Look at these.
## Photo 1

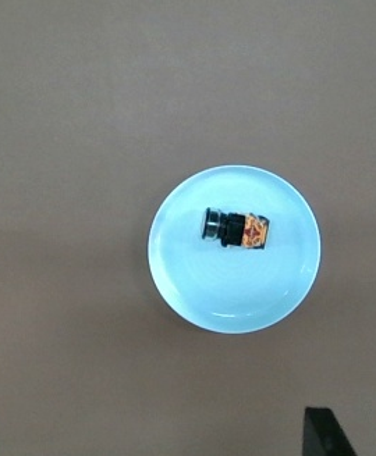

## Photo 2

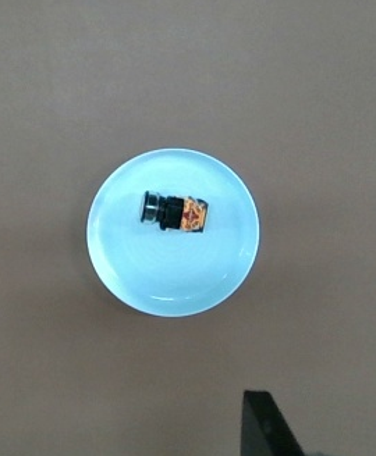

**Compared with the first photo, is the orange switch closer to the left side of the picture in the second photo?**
Yes.

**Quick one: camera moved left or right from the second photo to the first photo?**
Left.

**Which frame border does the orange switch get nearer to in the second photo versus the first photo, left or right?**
Left.

